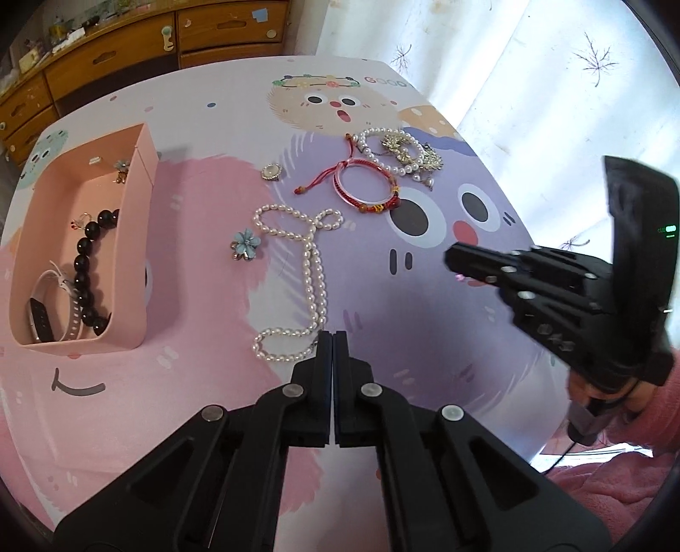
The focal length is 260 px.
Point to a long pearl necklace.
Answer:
[313,272]

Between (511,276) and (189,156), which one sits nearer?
(511,276)

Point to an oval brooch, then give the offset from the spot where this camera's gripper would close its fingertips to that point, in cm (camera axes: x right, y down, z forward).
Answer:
[271,171], offset (-5.4, -11.8, 8.2)

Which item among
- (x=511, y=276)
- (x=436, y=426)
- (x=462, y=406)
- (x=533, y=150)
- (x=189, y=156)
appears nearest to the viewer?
(x=436, y=426)

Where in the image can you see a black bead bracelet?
[82, 263]

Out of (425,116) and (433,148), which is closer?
(433,148)

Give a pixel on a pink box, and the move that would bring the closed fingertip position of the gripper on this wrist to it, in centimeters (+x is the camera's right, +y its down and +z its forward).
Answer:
[140,178], offset (-15.0, -10.3, 2.4)

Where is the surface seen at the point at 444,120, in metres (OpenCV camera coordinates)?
(0.173, -0.228, 0.336)

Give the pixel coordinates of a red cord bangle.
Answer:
[368, 187]

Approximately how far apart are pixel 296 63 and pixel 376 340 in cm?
41.2

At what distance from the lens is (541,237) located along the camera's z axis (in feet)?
0.865

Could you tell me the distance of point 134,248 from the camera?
14.2cm

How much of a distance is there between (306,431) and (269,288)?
0.122m

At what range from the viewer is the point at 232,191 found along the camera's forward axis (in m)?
0.199

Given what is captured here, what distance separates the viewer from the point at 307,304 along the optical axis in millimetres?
177

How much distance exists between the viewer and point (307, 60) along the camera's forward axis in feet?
1.091

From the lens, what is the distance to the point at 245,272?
17.6 centimetres

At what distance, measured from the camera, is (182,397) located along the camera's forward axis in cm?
13.2

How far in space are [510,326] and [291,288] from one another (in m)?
0.211

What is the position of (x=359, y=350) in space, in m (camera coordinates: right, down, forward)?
(0.018, 0.057, 0.172)

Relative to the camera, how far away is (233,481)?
0.130 ft

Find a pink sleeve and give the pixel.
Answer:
(663, 415)

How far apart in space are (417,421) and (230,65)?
46.0cm
